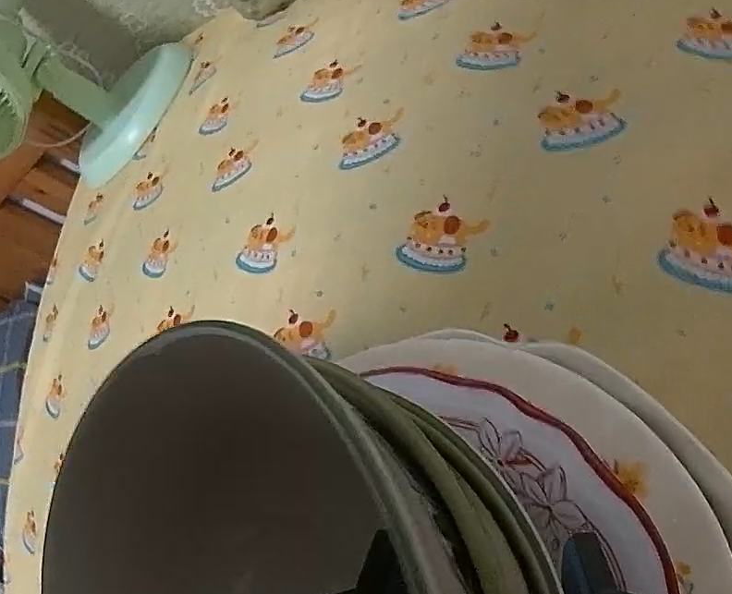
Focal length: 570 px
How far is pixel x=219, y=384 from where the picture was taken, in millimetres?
121 millimetres
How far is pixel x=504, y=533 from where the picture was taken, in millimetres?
91 millimetres
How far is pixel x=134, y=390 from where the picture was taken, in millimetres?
120 millimetres
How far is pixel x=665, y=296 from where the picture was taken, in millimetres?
179 millimetres
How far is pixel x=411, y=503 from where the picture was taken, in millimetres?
75 millimetres
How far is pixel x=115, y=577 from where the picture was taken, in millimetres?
128 millimetres
